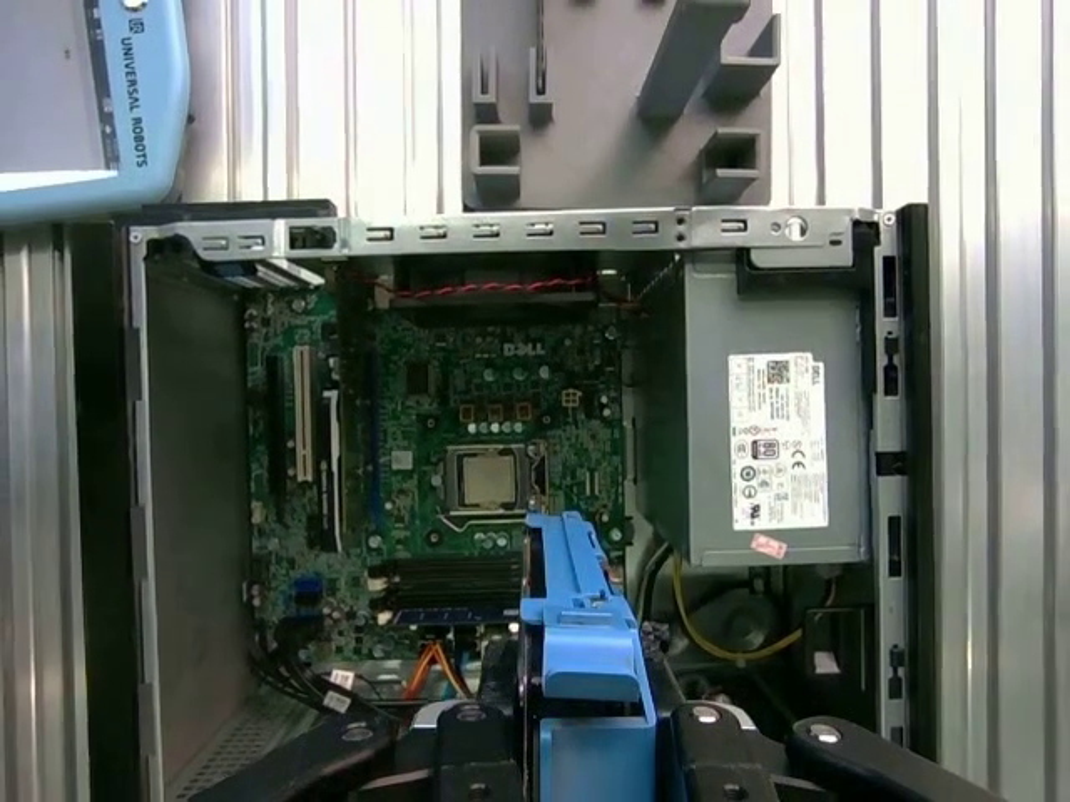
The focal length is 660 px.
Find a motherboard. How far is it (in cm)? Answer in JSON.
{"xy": [410, 438], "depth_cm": 43.0}
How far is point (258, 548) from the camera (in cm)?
42.7
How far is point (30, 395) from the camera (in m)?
0.444
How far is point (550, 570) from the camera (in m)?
0.182
